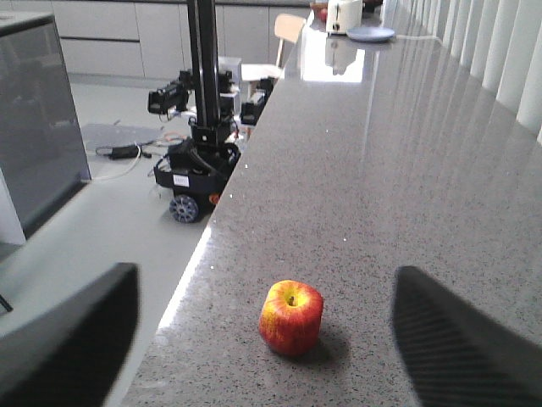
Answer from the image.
Prompt: What gripper opening do I need for the apple at (290, 317)?
A) 52.7 centimetres B) 6.2 centimetres C) 25.8 centimetres D) 12.6 centimetres
Response: B

